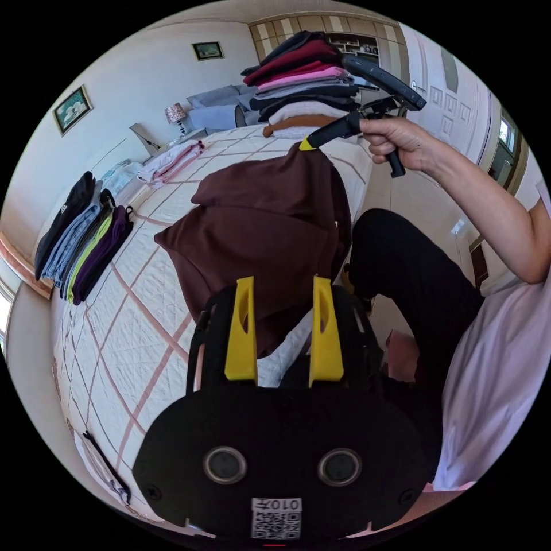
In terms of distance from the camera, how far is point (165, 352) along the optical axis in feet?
0.746

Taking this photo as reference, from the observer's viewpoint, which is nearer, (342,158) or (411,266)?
(411,266)

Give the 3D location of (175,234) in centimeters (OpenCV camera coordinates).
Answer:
(-22.6, -10.3, 30.9)

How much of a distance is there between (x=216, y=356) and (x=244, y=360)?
0.55 inches

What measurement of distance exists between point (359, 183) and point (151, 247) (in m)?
0.644

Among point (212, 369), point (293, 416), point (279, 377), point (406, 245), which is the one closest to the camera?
point (293, 416)

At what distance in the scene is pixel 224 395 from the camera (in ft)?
0.159

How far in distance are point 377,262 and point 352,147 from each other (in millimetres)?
463

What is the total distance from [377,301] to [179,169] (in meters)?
1.294

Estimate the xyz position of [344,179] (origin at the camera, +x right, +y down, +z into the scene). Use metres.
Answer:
(0.189, -0.283, 0.375)

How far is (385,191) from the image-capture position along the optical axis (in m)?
1.271

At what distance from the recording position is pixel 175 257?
285 millimetres

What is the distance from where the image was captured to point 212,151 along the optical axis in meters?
0.629

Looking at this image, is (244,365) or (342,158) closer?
(244,365)

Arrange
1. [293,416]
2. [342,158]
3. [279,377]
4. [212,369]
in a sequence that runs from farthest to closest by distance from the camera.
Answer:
[342,158] > [279,377] > [212,369] > [293,416]

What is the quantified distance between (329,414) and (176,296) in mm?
314

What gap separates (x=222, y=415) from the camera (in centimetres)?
4.2

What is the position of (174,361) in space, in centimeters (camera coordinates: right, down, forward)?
(-17.4, 13.7, 22.0)

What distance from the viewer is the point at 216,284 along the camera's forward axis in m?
0.242

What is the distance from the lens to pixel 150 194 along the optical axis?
1.876 ft

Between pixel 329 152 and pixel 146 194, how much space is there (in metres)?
0.874

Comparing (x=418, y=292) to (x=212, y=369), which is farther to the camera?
(x=418, y=292)

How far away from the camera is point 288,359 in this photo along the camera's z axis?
259mm
